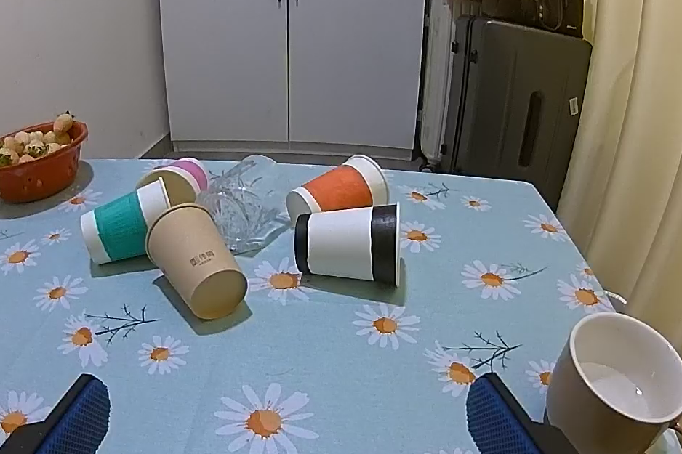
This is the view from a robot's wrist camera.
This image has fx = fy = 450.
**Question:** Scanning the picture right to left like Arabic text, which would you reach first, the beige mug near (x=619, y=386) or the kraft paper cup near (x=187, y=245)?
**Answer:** the beige mug

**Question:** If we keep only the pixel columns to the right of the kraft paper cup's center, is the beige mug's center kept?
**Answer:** yes

